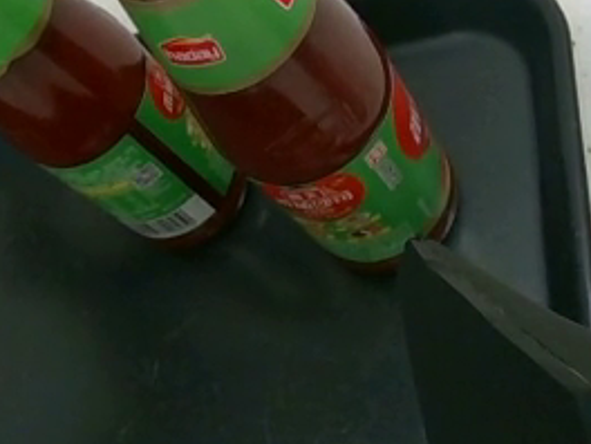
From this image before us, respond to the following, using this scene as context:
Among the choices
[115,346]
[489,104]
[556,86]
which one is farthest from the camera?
[115,346]

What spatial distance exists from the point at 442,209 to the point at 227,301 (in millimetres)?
88

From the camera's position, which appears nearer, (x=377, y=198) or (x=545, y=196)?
(x=377, y=198)

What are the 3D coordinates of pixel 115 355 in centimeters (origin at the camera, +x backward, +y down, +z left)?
(-33.9, 5.1, 7.0)

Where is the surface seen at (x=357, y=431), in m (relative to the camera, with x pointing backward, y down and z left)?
(-0.296, 0.067, -0.019)

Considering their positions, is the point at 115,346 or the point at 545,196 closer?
the point at 545,196

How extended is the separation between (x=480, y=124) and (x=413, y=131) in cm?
6.7

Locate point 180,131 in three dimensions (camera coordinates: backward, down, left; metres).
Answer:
(-0.288, -0.030, 0.038)

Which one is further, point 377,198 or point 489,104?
point 489,104

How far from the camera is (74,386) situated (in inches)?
13.42

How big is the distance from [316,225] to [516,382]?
0.174 meters

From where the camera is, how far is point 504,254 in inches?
11.76

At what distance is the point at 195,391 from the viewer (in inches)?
12.66

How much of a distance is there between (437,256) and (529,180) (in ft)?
0.583

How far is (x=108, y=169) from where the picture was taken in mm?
276

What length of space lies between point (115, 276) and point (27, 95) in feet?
0.411

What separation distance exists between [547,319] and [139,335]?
0.812 feet

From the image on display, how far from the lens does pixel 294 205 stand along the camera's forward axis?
0.256 m

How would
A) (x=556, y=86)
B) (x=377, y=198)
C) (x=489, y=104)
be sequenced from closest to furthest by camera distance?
(x=377, y=198), (x=556, y=86), (x=489, y=104)

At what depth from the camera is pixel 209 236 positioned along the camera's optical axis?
0.333m

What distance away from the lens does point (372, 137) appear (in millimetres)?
237

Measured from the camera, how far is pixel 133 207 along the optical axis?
0.991ft

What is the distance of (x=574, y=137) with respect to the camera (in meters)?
0.279
